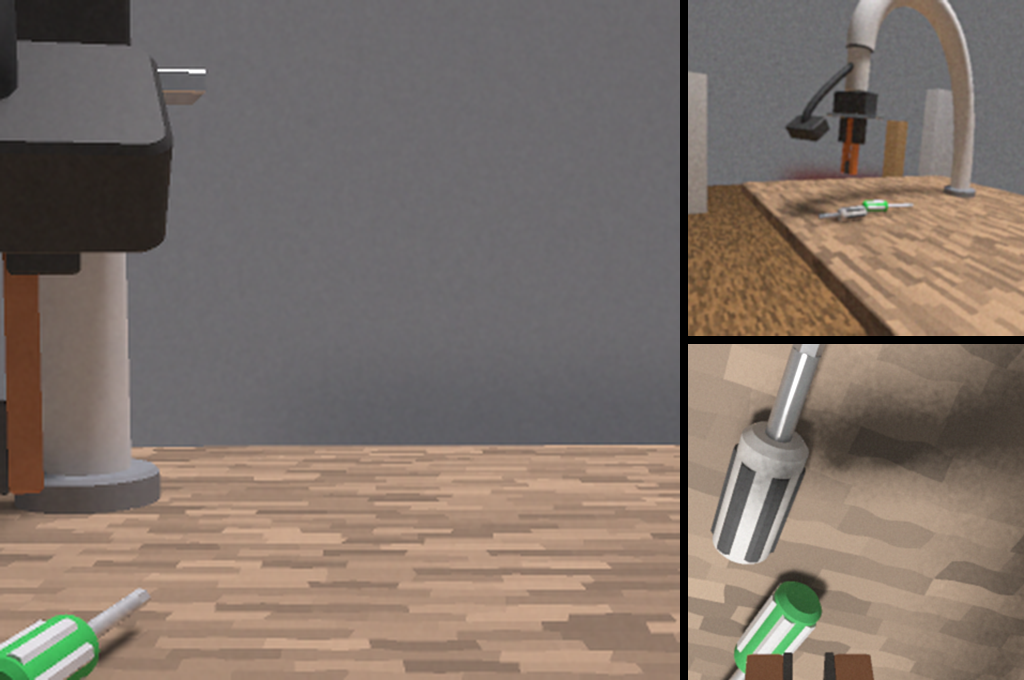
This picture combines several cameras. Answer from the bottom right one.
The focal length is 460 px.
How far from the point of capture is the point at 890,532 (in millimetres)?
209

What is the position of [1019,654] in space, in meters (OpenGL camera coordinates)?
(0.092, -0.082, -0.273)

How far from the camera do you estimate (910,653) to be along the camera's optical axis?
0.866 ft

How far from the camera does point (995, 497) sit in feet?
0.669

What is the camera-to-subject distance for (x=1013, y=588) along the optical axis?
0.239 meters

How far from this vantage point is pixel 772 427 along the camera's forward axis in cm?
15.4

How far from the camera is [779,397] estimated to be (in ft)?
0.488

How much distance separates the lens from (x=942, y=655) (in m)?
0.268

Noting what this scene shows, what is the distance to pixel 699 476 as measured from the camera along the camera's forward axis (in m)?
0.181

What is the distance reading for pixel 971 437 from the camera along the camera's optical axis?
185mm
